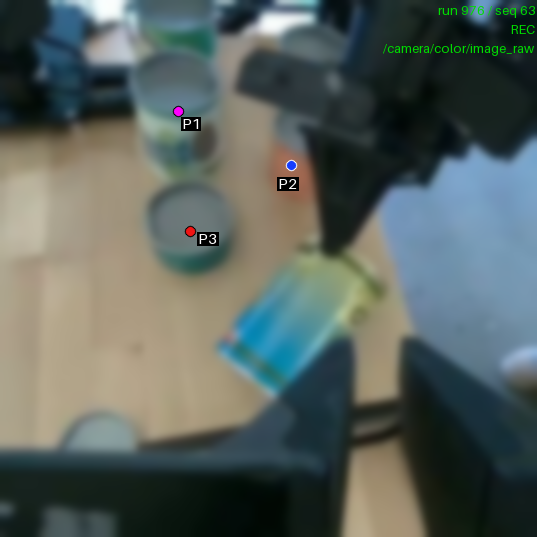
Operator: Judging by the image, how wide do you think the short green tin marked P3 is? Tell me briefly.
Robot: Looks like 2.4 inches.
